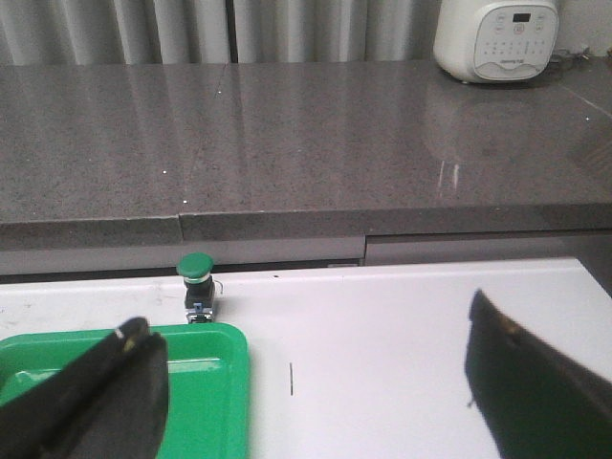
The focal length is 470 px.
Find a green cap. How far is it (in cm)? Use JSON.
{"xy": [196, 265], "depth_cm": 50.7}
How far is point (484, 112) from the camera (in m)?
0.83
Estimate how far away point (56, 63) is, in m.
1.11
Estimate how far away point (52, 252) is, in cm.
58.2
